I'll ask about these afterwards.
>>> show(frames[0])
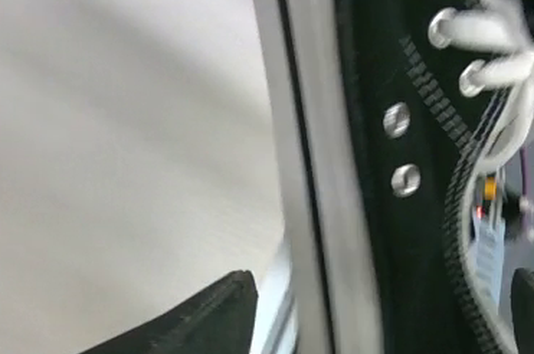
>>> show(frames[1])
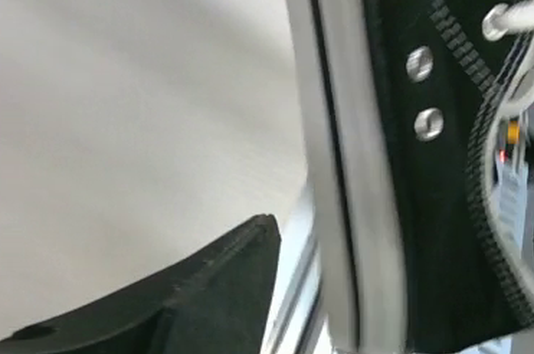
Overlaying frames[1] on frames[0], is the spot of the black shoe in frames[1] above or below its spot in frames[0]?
above
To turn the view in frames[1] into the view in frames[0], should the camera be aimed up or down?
up
